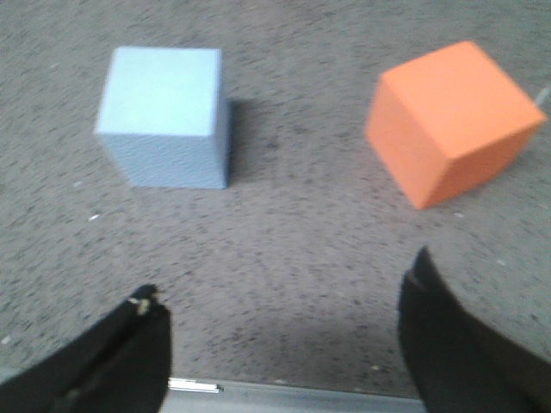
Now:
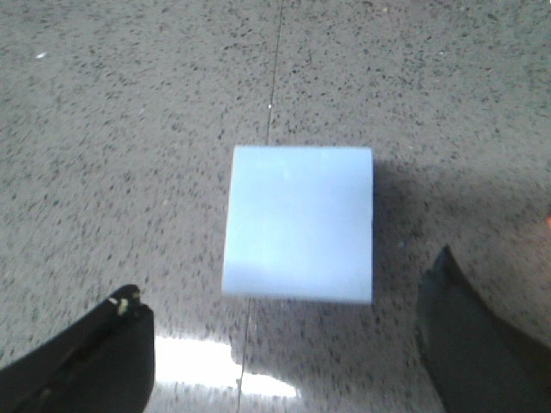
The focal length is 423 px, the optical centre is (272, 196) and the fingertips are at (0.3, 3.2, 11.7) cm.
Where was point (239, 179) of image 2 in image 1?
[117, 66]
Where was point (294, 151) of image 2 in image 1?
[162, 50]
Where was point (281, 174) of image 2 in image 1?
[149, 65]
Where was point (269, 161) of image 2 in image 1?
[142, 57]
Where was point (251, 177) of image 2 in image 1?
[127, 66]
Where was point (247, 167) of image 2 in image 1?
[124, 60]
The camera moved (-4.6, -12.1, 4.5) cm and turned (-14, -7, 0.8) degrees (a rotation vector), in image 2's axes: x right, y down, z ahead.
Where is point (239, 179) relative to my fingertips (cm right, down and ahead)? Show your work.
Match in image 1: (117, 66)
Lens distortion: small
With the camera's turn undone = (117, 66) rotated by (14, 7, -0.8) degrees = (157, -49)
Shift in y = -49 - 179 = -228 px
Pixels from centre = -49 - 196 = -245 px
Depth = (focal length * move down - pixels from centre * move ahead) / shift = (423 * (-12.1) - (-245) * 4.5) / (-228) = (-5118.3 - (-1102.5)) / (-228) = -4015.8 / (-228) = 17.6 cm
Right of the camera = (x - centre x) * depth / focal length = (239 - 272) * 17.6 / 423 = -1.4 cm
Down from the camera = (y - centre y) * depth / focal length = (179 - 196) * 17.6 / 423 = -0.7 cm
Offset = (right, down, depth) - fingertips = (-1.4, -0.7, 17.6) - (0.3, 3.2, 11.7) = (-1.7, -3.9, 5.9) cm
Between the fingers? no
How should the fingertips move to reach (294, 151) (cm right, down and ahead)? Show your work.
Match in image 1: (162, 50)
Lens distortion: small
With the camera's turn undone = (162, 50) rotated by (14, 7, -0.8) degrees = (203, -72)
Shift in y = -72 - 151 = -223 px
Pixels from centre = -72 - 196 = -268 px
Depth = (focal length * move down - pixels from centre * move ahead) / shift = (423 * (-12.1) - (-268) * 4.5) / (-223) = (-5118.3 - (-1206)) / (-223) = -3912.3 / (-223) = 17.5 cm
Right of the camera = (x - centre x) * depth / focal length = (294 - 272) * 17.5 / 423 = 0.9 cm
Down from the camera = (y - centre y) * depth / focal length = (151 - 196) * 17.5 / 423 = -1.9 cm
Offset = (right, down, depth) - fingertips = (0.9, -1.9, 17.5) - (0.3, 3.2, 11.7) = (0.6, -5.1, 5.8) cm
Between the fingers? no
